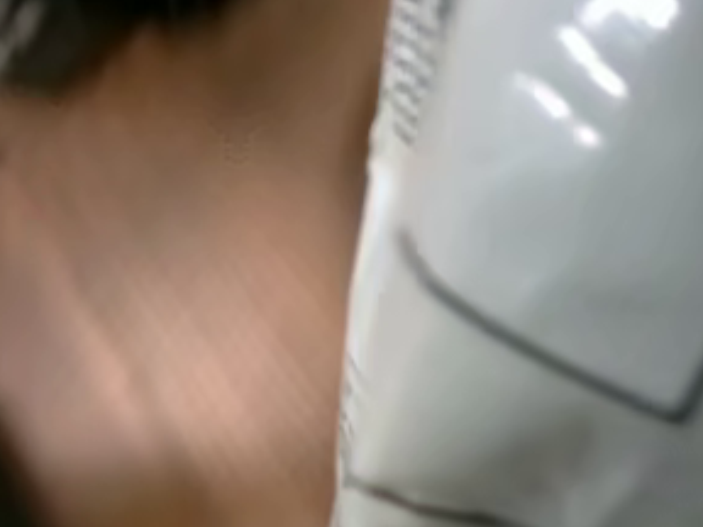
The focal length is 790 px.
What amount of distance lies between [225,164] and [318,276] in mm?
95

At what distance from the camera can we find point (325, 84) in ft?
1.48

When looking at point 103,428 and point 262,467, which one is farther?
point 103,428

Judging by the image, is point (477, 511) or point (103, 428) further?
point (103, 428)

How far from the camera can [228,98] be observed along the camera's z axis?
0.48 m

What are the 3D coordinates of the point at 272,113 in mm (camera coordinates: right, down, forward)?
(-44, -87, 468)

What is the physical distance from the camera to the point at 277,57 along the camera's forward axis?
1.545 feet

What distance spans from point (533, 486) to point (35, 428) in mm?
521

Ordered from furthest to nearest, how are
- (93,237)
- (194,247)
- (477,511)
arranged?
(93,237) → (194,247) → (477,511)

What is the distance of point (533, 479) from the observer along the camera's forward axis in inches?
2.37

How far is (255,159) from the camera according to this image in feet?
1.54

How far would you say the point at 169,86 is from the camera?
0.51 metres

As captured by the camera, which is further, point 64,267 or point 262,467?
point 64,267

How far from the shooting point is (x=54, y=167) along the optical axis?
21.78 inches

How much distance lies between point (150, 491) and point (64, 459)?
69mm

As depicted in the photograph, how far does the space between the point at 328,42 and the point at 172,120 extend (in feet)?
0.38

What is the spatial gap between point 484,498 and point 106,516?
0.47 m

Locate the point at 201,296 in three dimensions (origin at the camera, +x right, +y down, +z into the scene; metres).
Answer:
(-0.083, 0.018, 0.478)

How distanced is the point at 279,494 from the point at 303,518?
0.75 inches

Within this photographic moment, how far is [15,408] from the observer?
1.782ft

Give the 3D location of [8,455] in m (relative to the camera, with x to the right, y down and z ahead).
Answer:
(-0.209, 0.118, 0.542)

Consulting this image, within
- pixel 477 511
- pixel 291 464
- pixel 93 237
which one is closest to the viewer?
pixel 477 511

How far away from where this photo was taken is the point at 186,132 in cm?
49.9
